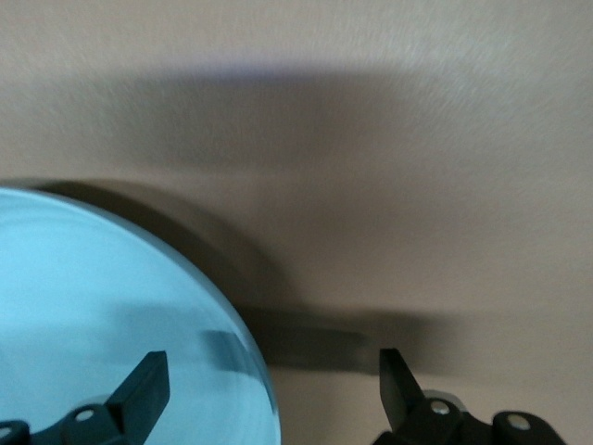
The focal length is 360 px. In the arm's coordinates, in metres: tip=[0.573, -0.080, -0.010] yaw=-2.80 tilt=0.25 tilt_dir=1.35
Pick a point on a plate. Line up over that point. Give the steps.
Plate: at (97, 294)
Going straight down, the gripper lands at: (275, 354)
Offset right in the picture ≈ -0.080 m
Offset up in the picture ≈ 0.028 m
Picture right, in the arm's axes = (cos(yaw), sin(yaw)) = (cos(-2.80), sin(-2.80)) = (-0.942, -0.335)
Picture up, in the arm's axes = (-sin(yaw), cos(yaw)) = (0.335, -0.942)
Move = offset right · picture right + offset up · picture up = -0.080 · (-0.942, -0.335) + 0.028 · (0.335, -0.942) = (0.085, 0.000) m
Goal = tip + move = (0.573, -0.080) + (0.085, 0.000) = (0.658, -0.080) m
Distance to move = √(0.085² + 0.000²) = 0.085 m
Already lined up (within 0.02 m)? 0.085 ≥ 0.02, so no
